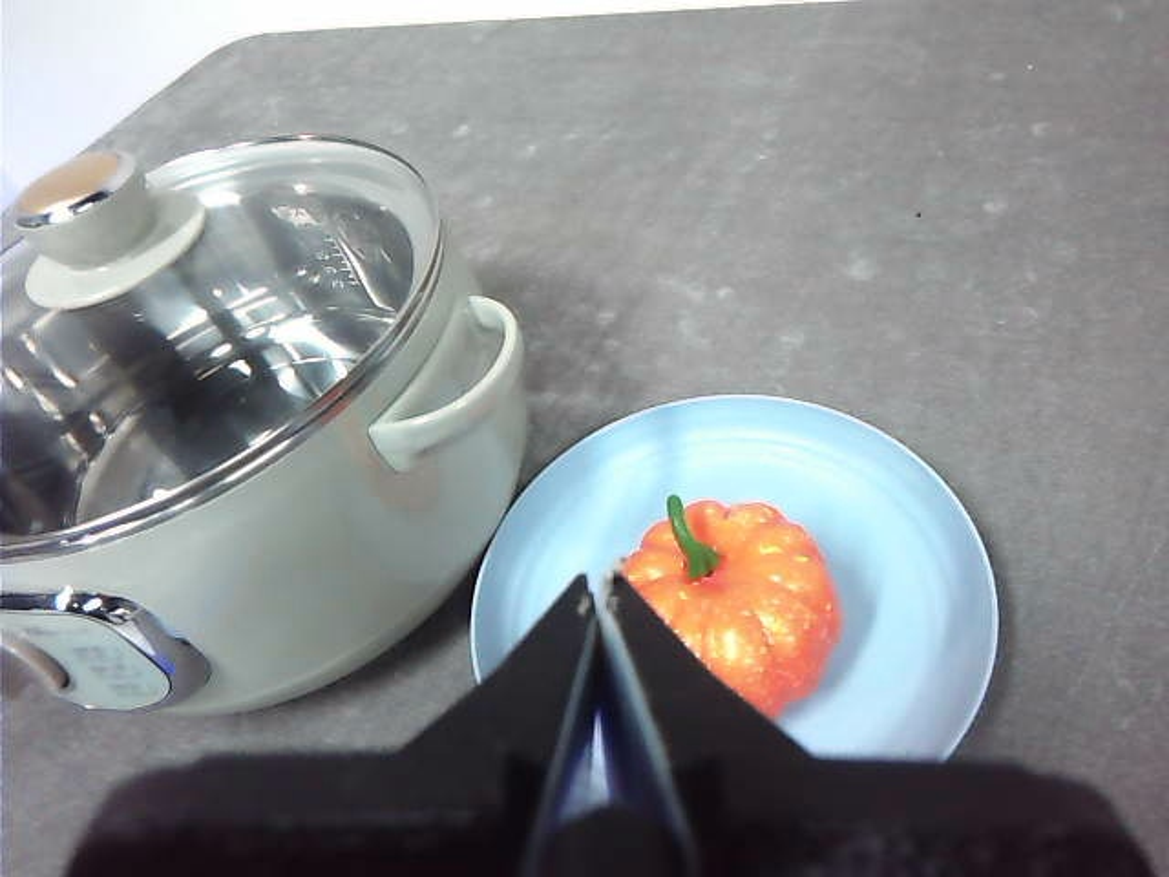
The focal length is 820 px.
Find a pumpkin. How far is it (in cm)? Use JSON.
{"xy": [749, 603], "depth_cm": 27.8}
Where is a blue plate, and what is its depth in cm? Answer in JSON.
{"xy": [914, 530], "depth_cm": 33.6}
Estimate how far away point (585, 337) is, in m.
0.471
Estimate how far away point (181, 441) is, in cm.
41.9
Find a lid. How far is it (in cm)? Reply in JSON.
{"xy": [276, 254], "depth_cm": 41.3}
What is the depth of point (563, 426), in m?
0.429
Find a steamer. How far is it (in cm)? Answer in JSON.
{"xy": [329, 547], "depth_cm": 28.7}
